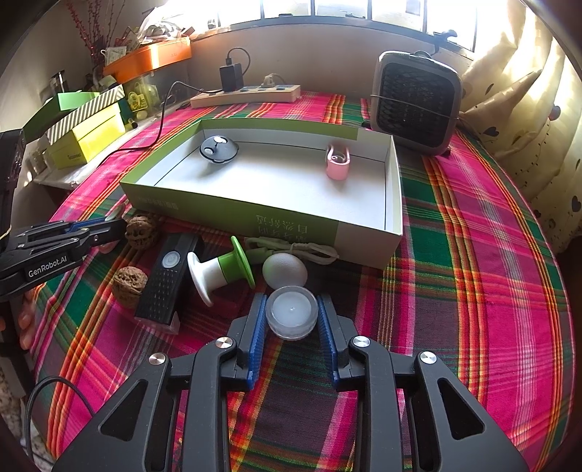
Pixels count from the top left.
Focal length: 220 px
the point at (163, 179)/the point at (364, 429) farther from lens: point at (163, 179)
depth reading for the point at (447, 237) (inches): 6.1
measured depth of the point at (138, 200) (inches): 6.9
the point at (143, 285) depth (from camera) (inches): 4.7
